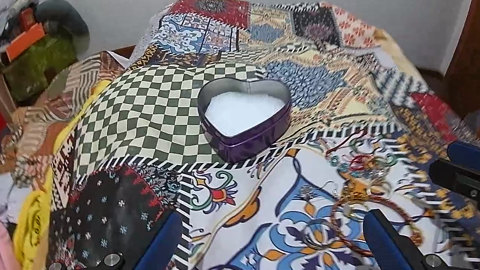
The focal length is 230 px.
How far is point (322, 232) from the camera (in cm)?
14.1
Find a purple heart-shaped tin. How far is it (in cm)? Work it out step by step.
Location: (244, 121)
Endpoints: (200, 120), (289, 120)
Size in the image = 289 - 200 = 89 px
Actual size: about 8.9 cm
Depth = focal length * actual size / size in the image = 230 * 8.9 / 89 = 23.0 cm
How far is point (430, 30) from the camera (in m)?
1.448
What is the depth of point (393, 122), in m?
0.231
